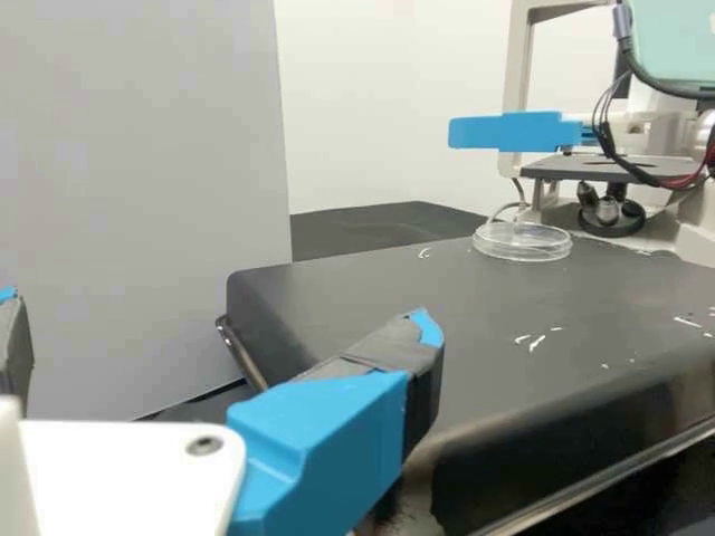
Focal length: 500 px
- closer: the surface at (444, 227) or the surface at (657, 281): surface at (657, 281)
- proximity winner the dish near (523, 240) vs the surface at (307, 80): dish near (523, 240)
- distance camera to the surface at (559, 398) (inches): 9
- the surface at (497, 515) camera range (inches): 8
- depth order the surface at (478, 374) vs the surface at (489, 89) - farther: surface at (489, 89)
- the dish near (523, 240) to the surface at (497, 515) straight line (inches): 12
